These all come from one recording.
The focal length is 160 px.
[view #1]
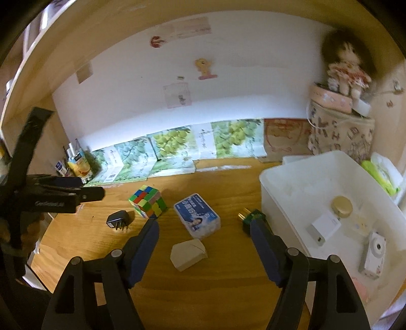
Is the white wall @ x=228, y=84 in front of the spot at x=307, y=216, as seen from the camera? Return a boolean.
False
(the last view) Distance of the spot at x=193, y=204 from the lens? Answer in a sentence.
By my estimate, the spot at x=193, y=204 is 302 mm from the camera.
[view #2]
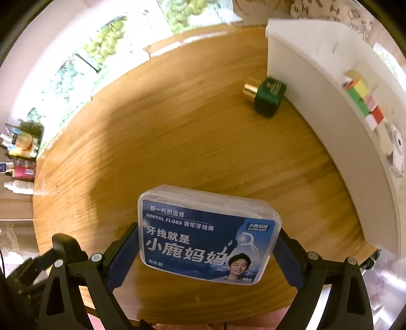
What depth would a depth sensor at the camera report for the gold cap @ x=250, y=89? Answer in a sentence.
Relative to the camera, the gold cap @ x=250, y=89 sits at a depth of 138 mm.
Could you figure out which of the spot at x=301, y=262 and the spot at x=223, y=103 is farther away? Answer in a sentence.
Between the spot at x=223, y=103 and the spot at x=301, y=262, the one that lies farther from the camera is the spot at x=223, y=103.
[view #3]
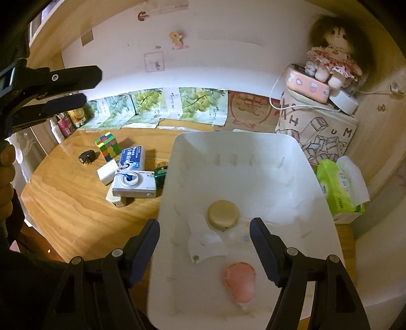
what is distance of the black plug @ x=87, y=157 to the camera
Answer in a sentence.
The picture puts the black plug @ x=87, y=157 at a depth of 370 mm.
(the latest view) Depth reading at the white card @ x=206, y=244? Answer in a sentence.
From the lens, the white card @ x=206, y=244 is about 229 mm away.
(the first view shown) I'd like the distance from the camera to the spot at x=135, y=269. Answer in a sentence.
The distance between the lens and the spot at x=135, y=269 is 65 mm.
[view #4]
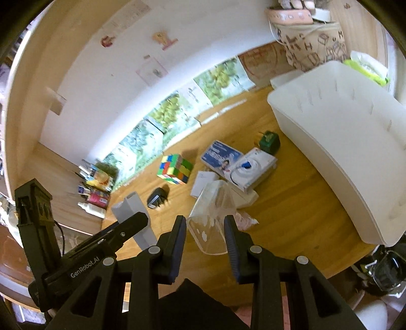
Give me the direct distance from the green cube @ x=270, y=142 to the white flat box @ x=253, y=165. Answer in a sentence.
Taking depth into account, the green cube @ x=270, y=142 and the white flat box @ x=253, y=165 are 54 mm apart.
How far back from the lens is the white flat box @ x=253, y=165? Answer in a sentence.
The picture puts the white flat box @ x=253, y=165 at a depth of 258 mm.
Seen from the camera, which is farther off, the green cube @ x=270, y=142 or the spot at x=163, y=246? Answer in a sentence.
Between the green cube @ x=270, y=142 and the spot at x=163, y=246, the object deeper in the scene is the green cube @ x=270, y=142.
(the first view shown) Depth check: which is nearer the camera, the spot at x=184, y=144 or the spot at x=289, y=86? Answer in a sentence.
From the camera's viewpoint, the closer of the spot at x=184, y=144 and the spot at x=289, y=86 is the spot at x=289, y=86.
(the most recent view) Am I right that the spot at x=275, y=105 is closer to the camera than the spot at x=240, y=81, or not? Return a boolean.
True
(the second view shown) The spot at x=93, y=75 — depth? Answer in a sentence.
In camera coordinates, the spot at x=93, y=75 has a depth of 216 mm.
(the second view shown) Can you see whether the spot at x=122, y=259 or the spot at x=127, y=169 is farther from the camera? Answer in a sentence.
Of the spot at x=122, y=259 and the spot at x=127, y=169, the more distant from the viewpoint is the spot at x=127, y=169.
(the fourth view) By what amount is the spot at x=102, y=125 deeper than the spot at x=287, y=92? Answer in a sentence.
Seen from the camera, the spot at x=102, y=125 lies further off than the spot at x=287, y=92 by about 232 mm.
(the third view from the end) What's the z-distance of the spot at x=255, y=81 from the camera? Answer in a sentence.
Relative to the camera, the spot at x=255, y=81 sits at a depth of 139 mm.
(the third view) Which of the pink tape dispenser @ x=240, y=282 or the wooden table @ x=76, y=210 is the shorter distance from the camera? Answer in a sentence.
The nearer to the camera, of the pink tape dispenser @ x=240, y=282 and the wooden table @ x=76, y=210, is the pink tape dispenser.
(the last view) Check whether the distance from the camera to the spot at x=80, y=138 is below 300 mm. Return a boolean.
False
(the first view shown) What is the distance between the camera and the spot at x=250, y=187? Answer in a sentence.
The spot at x=250, y=187 appears at a camera distance of 356 mm.
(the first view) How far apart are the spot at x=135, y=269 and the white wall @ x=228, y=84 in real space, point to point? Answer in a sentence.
The spot at x=135, y=269 and the white wall @ x=228, y=84 sit about 433 mm from each other.
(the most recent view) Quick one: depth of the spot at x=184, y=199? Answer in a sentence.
The camera is separated from the spot at x=184, y=199 by 362 mm.
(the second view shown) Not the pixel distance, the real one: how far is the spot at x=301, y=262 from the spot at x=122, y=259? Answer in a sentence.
The distance separating the spot at x=301, y=262 and the spot at x=122, y=259 is roughly 97 mm.
